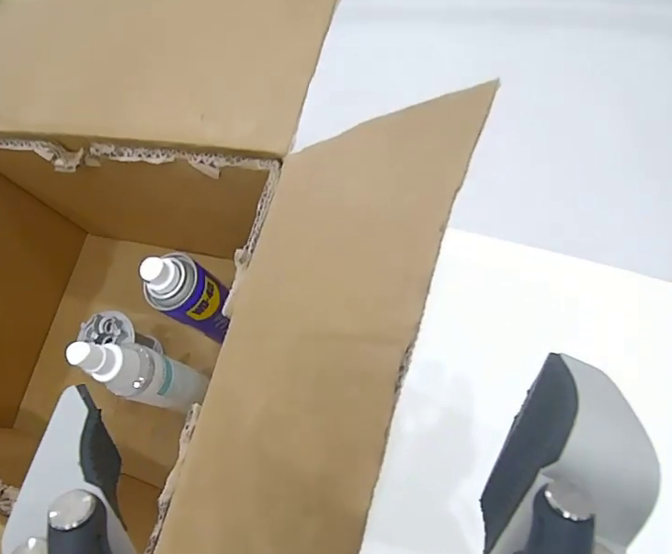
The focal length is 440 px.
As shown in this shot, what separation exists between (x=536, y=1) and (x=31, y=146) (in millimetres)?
1314

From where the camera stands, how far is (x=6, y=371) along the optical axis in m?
0.405

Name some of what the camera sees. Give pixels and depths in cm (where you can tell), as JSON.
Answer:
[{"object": "white spray bottle", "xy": [137, 372]}, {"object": "purple-labelled spray can", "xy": [186, 294], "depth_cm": 30.7}]

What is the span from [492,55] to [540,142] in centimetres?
29.1

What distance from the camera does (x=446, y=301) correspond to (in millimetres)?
358

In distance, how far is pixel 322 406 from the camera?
152mm

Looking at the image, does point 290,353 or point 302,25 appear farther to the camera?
point 302,25

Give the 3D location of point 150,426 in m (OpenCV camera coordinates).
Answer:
(-0.164, 0.134, 0.370)

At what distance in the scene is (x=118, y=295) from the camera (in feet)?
1.416

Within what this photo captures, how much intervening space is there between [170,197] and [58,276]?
0.211m

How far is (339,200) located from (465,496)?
0.777 feet

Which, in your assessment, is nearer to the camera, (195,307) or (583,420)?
(583,420)

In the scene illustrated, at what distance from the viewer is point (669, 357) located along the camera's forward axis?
0.304m

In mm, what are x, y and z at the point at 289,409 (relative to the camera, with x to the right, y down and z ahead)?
(-19, 53, 166)

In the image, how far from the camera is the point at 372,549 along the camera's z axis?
0.302 m

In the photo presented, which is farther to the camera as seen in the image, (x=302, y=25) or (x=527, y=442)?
(x=302, y=25)

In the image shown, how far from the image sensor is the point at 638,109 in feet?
3.386

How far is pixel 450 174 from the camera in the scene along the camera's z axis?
150 mm
